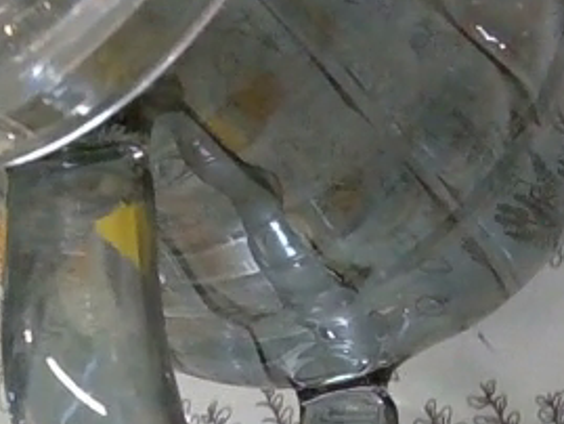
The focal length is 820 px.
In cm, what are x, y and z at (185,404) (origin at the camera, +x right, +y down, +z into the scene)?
(-1.8, 3.6, 15.2)

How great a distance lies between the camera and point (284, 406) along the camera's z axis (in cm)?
14.4

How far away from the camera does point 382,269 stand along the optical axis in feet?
0.311

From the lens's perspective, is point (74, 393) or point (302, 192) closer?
point (74, 393)

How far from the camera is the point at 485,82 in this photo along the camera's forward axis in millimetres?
95

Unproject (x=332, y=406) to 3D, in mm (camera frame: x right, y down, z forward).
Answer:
(7, 26, 108)

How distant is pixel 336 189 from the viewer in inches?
3.47

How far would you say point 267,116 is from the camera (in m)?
0.082

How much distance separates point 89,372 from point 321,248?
3.9 cm

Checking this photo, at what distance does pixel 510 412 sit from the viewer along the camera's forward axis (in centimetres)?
12.9

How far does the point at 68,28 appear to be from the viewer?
57 millimetres

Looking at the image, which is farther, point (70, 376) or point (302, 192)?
point (302, 192)

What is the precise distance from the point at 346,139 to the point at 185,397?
0.082 meters

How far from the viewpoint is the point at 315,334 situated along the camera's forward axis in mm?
97

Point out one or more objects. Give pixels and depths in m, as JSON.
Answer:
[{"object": "dripper", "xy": [422, 80], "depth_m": 0.090}]

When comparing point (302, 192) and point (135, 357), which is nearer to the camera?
point (135, 357)

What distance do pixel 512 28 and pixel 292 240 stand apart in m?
0.036
